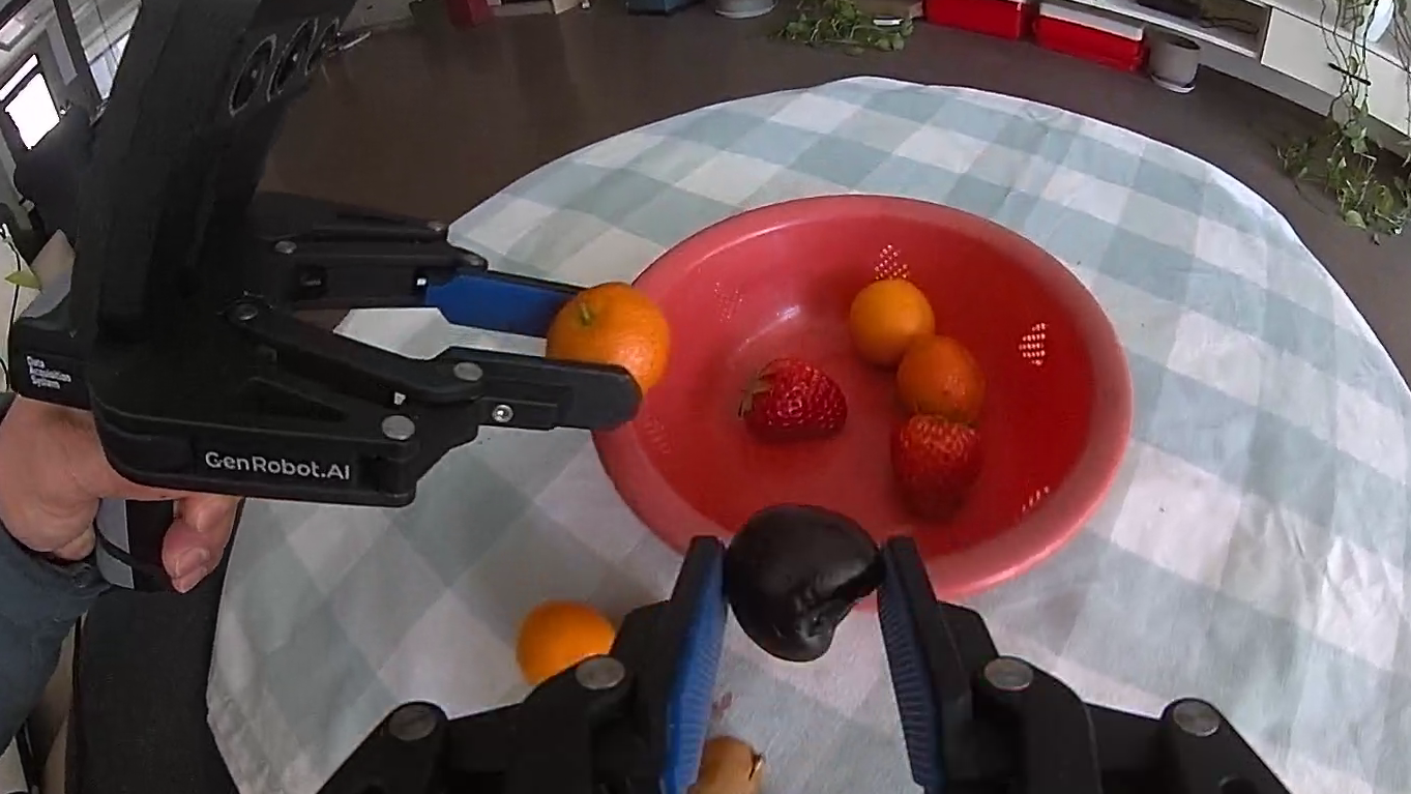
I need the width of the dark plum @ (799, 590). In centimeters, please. The dark plum @ (799, 590) is roughly 2.6 centimeters across.
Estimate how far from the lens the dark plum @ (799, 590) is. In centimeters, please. The camera's distance to the dark plum @ (799, 590) comes out to 10.7 centimeters.
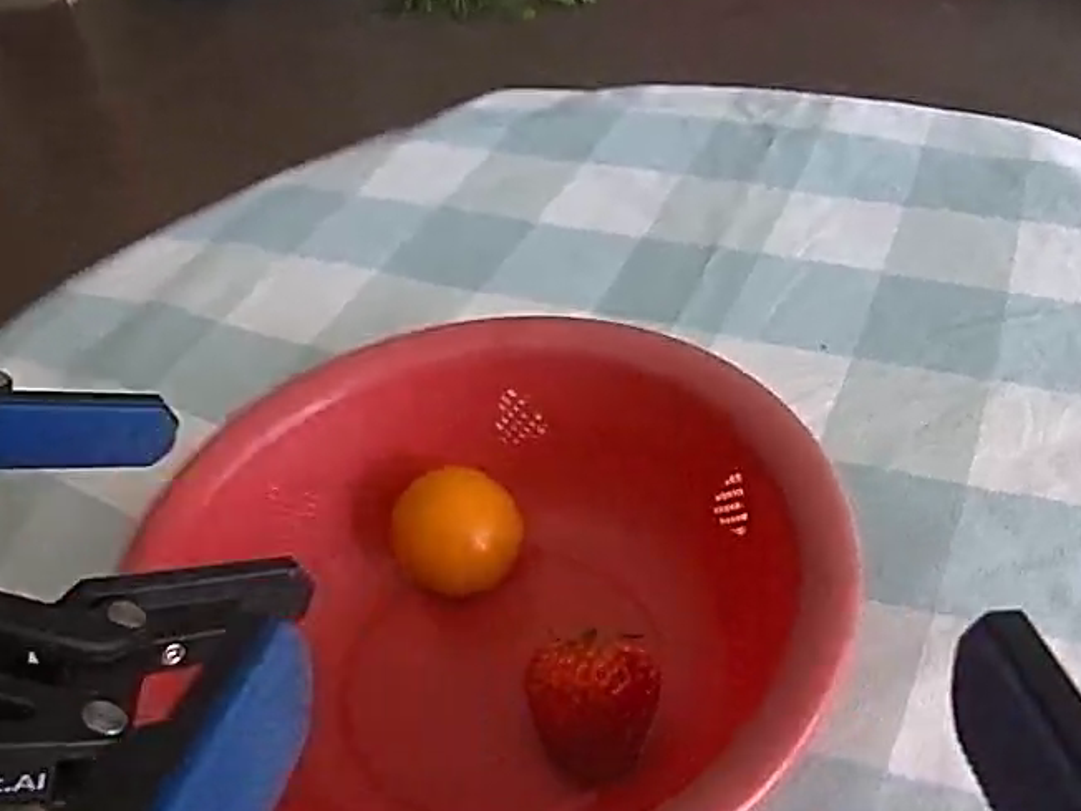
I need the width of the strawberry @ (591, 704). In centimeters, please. The strawberry @ (591, 704) is roughly 3.4 centimeters across.
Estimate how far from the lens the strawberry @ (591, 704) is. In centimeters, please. The camera's distance to the strawberry @ (591, 704) comes out to 24.4 centimeters.
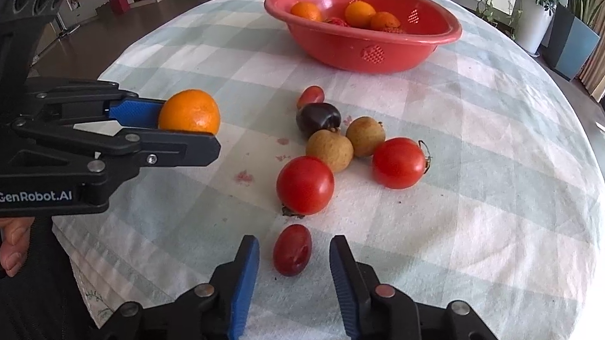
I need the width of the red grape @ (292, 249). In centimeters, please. The red grape @ (292, 249) is roughly 1.9 centimeters across.
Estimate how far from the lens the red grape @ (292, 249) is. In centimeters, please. The camera's distance to the red grape @ (292, 249) comes out to 12.3 centimeters.
